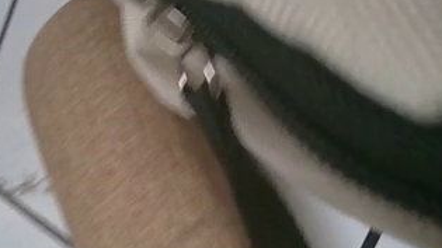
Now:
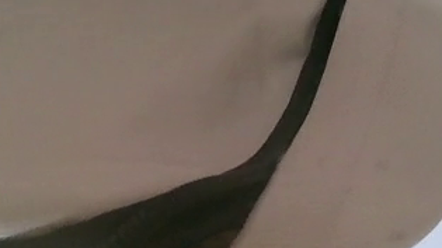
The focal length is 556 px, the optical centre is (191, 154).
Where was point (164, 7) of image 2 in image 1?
out of view
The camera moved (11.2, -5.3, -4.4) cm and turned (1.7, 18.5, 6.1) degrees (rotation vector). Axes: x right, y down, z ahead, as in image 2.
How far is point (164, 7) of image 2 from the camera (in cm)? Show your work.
Match in image 1: out of view, so can't triangulate
Depth ≈ 16.7 cm
